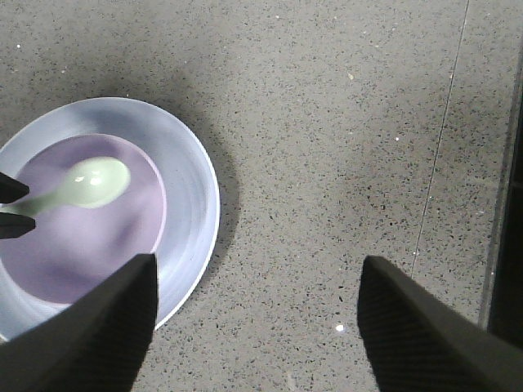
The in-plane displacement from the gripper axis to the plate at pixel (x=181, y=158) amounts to 0.071 m left and 0.041 m down.
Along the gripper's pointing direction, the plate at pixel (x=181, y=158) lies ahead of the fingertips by 0.253 m.
